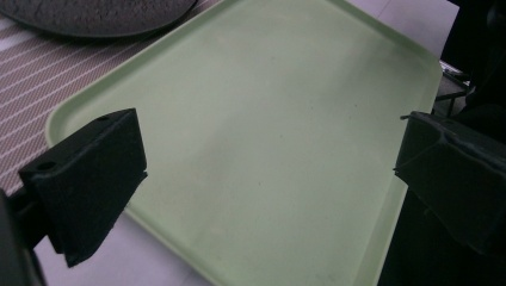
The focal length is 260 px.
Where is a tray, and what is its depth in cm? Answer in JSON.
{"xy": [271, 92], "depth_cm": 26.3}
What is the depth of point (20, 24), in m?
0.237
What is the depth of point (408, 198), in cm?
24.9
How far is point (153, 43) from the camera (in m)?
0.245
